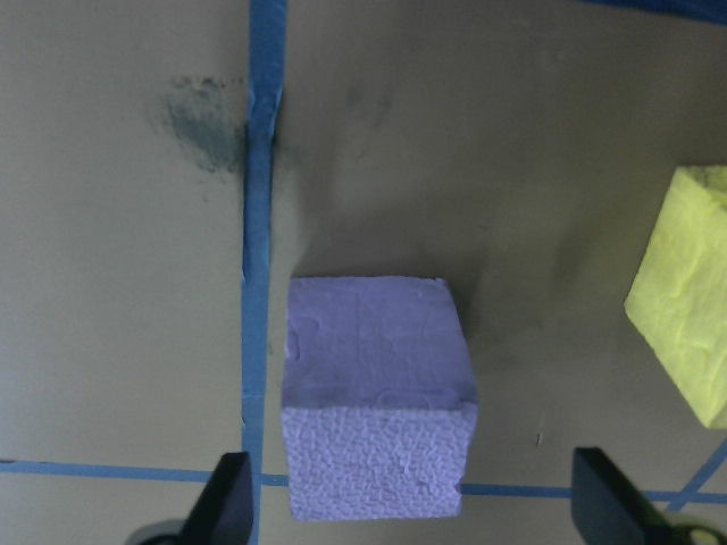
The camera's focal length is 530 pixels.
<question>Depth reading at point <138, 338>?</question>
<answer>Approximately 210 mm.</answer>
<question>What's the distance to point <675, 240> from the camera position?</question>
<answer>Approximately 177 mm.</answer>
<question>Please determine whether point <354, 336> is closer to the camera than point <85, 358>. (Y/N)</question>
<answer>Y.</answer>
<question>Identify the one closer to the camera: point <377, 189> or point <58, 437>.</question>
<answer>Point <377, 189>.</answer>
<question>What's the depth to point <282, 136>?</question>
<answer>Approximately 165 mm.</answer>
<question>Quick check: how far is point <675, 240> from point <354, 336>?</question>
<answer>Approximately 113 mm.</answer>
